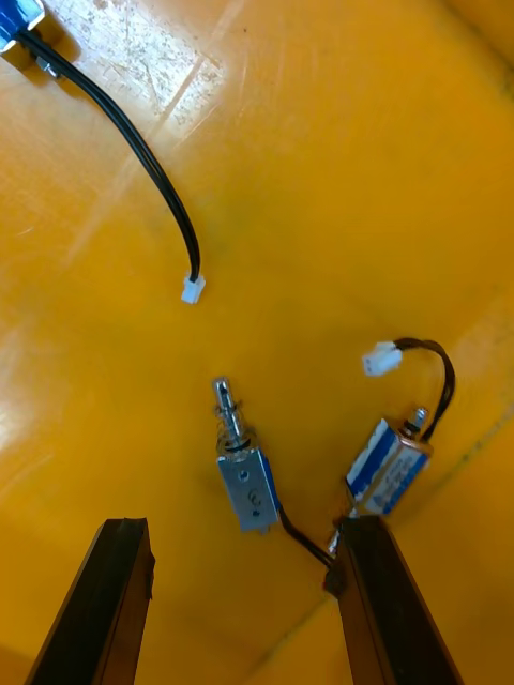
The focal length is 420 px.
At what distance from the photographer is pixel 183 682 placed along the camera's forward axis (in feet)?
0.589

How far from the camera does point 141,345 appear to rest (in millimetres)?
134

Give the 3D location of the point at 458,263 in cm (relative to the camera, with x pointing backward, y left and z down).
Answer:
(-13.4, -6.8, -2.2)

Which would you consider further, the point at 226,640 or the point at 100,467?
the point at 226,640

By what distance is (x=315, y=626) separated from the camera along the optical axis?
0.170 meters

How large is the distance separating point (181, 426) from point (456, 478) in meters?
0.105

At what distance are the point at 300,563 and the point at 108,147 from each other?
162 millimetres

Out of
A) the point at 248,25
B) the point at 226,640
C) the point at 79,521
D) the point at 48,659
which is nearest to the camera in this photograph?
the point at 48,659

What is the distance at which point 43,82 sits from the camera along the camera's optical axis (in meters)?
0.111

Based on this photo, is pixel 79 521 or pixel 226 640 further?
pixel 226 640

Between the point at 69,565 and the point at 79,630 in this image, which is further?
the point at 69,565

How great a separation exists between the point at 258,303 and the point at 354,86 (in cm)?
6.8

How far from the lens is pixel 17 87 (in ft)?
0.363

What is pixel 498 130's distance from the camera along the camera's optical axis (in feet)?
0.404

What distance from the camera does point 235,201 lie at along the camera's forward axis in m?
0.123

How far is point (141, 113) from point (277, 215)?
0.047 meters

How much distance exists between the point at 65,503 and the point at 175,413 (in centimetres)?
5.3

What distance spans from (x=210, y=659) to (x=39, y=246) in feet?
0.587

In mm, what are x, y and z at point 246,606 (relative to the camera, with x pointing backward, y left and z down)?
(-169, 0, 111)

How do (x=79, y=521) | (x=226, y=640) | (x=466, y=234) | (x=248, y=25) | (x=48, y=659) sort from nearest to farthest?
(x=48, y=659)
(x=248, y=25)
(x=466, y=234)
(x=79, y=521)
(x=226, y=640)

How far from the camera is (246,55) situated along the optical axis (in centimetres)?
11.3

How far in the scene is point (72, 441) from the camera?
142 mm

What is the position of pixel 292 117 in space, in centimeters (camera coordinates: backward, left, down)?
(-11.8, -1.3, -6.1)
